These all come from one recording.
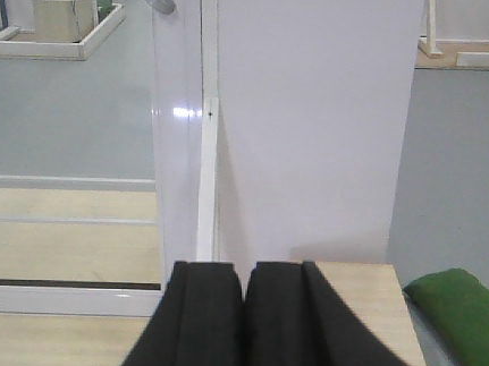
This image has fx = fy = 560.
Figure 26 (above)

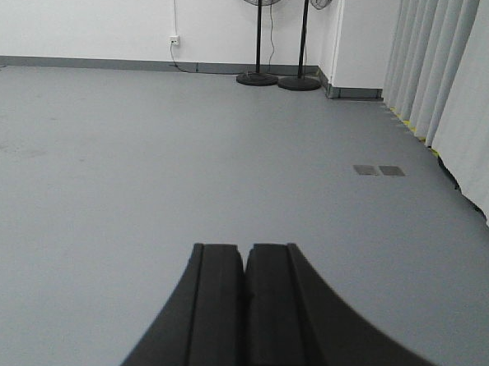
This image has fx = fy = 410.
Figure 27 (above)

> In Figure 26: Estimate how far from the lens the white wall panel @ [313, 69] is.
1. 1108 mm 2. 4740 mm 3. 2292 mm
1. 1108 mm
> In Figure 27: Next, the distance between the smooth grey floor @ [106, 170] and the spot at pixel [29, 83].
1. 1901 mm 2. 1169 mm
1. 1901 mm
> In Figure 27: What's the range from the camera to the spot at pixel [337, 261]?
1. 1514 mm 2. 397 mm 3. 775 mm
1. 1514 mm
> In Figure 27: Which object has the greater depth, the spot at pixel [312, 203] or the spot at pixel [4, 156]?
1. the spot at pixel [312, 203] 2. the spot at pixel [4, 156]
2. the spot at pixel [4, 156]
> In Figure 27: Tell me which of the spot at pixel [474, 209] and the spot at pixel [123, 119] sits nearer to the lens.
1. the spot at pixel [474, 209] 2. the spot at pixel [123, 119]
1. the spot at pixel [474, 209]
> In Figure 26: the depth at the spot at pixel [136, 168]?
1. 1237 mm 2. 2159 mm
1. 1237 mm
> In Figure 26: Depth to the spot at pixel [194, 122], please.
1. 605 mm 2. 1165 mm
2. 1165 mm
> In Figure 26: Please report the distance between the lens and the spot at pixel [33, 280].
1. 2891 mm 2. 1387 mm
2. 1387 mm
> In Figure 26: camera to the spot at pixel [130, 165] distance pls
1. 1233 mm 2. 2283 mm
1. 1233 mm
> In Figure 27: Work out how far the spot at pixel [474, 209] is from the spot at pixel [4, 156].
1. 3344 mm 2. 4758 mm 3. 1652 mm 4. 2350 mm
4. 2350 mm
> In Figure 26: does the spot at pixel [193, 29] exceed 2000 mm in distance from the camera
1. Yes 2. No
2. No
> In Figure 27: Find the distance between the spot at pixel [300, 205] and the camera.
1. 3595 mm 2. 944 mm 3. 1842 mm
3. 1842 mm
